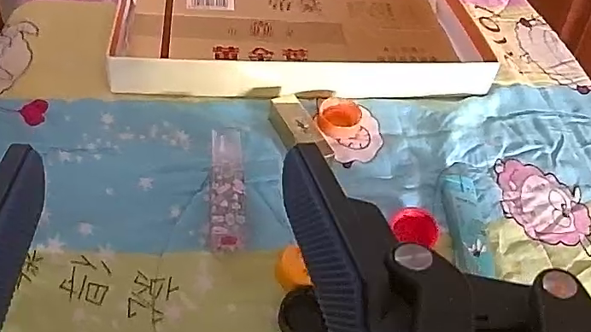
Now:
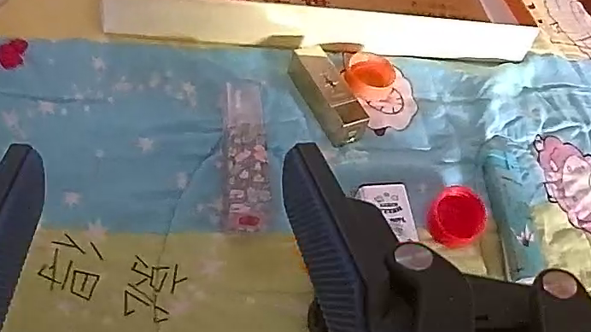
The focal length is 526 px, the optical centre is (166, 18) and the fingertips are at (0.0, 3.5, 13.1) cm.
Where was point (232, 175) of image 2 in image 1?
[214, 204]
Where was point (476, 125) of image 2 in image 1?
[437, 155]
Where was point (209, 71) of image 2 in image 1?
[200, 121]
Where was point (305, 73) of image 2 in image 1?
[280, 119]
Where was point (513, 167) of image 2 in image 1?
[470, 190]
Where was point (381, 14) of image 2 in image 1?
[353, 63]
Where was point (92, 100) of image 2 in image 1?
[102, 149]
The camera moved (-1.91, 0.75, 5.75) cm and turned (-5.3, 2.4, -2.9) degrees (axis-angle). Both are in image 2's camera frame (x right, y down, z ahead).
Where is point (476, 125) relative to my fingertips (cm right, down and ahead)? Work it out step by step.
In image 1: (437, 155)
Lens distortion: too large to triangulate
Estimated depth ≈ 27.0 cm
Right of the camera ≈ 18.6 cm
Down from the camera ≈ 6.4 cm
From the fingertips = (right, down, depth) - fingertips = (18.6, 6.4, 27.0) - (0.0, 3.5, 13.1) = (18.6, 2.9, 13.9) cm
If I closed now, would that point be between the fingertips? no
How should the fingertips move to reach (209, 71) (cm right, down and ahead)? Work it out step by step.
In image 1: (200, 121)
Lens distortion: small
Corrected for the turn = (200, 121) rotated by (5.3, -2.4, 2.9) degrees = (174, 72)
Disparity in x = 174 - 209 = -35 px
Pixels from centre = 174 - 166 = 8 px
Depth = (focal length × move right - pixels from centre × move ahead) / disparity = (526 × (-1.91) - 8 × 5.75) / (-35) = (-1004.66 - 46) / (-35) = -1050.66 / (-35) = 30.0 cm
Right of the camera = (x - centre x) × depth / focal length = (209 - 166) × 30.0 / 526 = 2.5 cm
Down from the camera = (y - centre y) × depth / focal length = (71 - 18) × 30.0 / 526 = 3.0 cm
From the fingertips = (right, down, depth) - fingertips = (2.5, 3.0, 30.0) - (0.0, 3.5, 13.1) = (2.5, -0.5, 16.9) cm
If I closed now, would that point be between the fingertips? no
